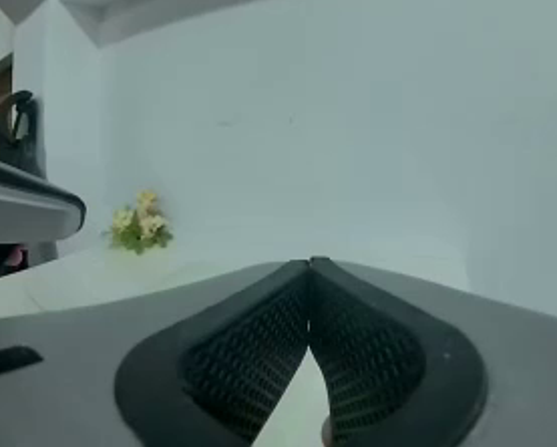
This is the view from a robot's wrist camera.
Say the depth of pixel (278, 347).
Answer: 0.100 meters or so.
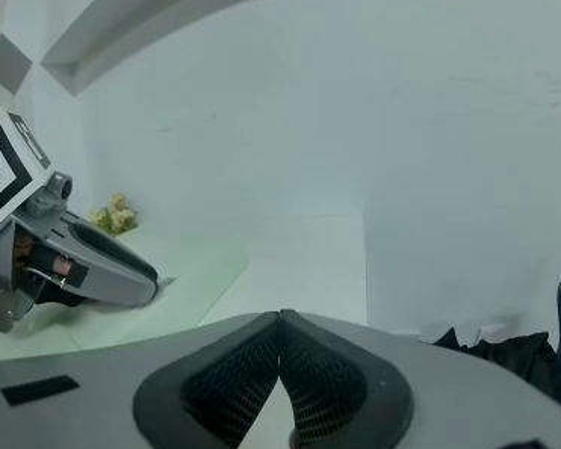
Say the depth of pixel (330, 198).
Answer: 0.519 meters or so.
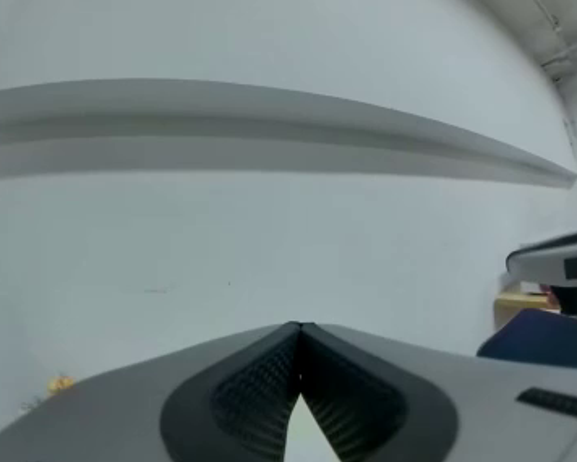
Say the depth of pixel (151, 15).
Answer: 0.388 meters or so.
